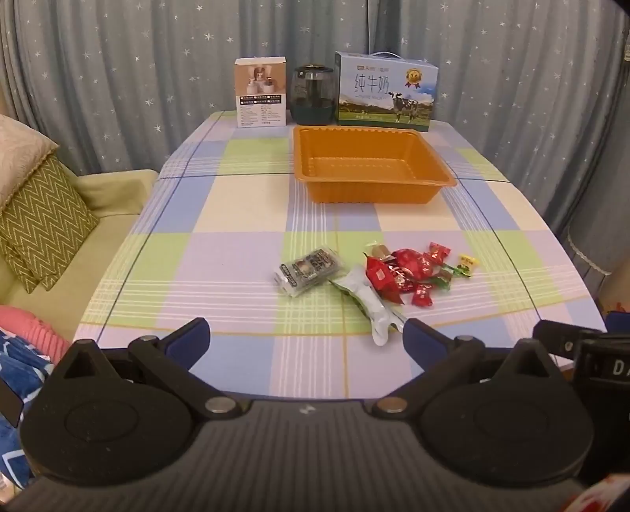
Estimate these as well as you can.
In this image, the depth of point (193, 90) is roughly 89.9 cm.
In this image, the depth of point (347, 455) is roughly 4.5 cm.
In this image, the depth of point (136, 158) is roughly 107.1 cm.
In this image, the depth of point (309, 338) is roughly 30.9 cm.
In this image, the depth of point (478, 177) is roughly 63.0 cm.
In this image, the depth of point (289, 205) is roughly 44.7 cm.
